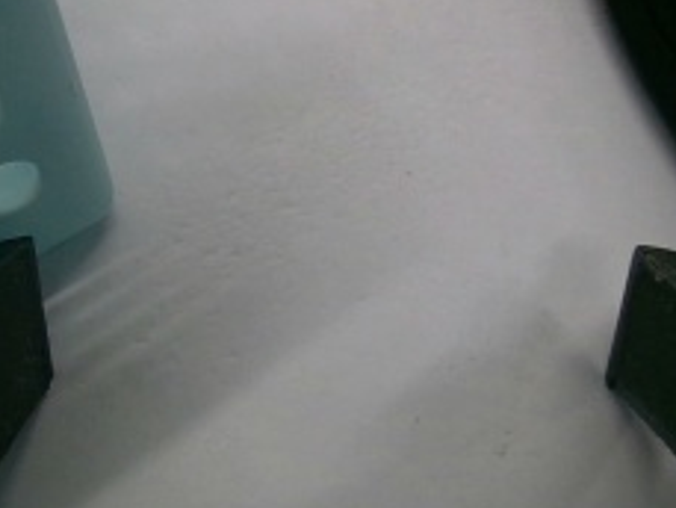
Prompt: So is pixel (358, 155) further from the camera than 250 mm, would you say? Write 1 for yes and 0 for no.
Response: 0

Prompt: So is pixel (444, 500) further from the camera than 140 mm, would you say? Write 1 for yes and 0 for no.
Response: 0

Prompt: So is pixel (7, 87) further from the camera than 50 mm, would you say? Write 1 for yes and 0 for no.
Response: 1

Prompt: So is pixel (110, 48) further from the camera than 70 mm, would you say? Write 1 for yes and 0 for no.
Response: 1

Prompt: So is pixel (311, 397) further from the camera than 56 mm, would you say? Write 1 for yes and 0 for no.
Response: 1

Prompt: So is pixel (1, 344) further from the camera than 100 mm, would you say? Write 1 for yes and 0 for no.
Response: 0

